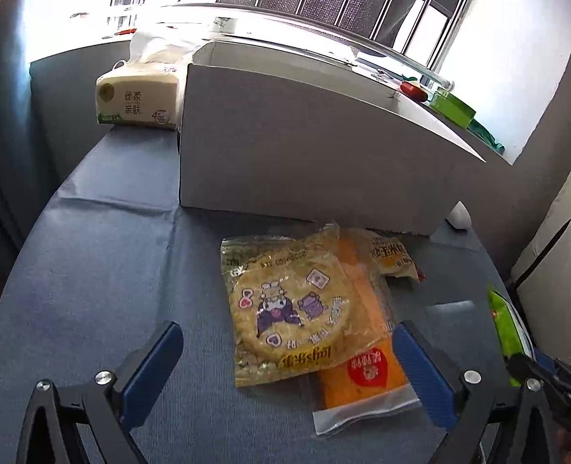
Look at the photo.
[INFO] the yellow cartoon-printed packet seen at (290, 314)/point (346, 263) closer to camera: the yellow cartoon-printed packet seen at (290, 314)
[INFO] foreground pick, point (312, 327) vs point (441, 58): point (312, 327)
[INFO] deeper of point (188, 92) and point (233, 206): point (233, 206)
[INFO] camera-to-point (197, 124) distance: 15.2 cm
